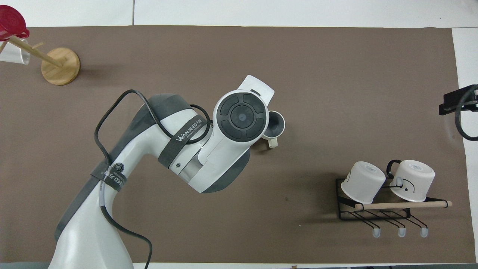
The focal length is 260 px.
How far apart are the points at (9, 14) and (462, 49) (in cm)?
134.6
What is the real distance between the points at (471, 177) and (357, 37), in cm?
59.6
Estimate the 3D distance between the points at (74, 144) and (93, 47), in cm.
34.1
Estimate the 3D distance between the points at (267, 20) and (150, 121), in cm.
70.1
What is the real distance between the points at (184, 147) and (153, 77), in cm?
59.5
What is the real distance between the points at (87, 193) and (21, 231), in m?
0.738
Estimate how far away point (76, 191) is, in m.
0.836
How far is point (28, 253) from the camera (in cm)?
80.8
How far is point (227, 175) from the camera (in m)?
0.386
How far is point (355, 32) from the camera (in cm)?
89.0
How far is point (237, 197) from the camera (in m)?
0.838
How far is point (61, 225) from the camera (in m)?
0.312
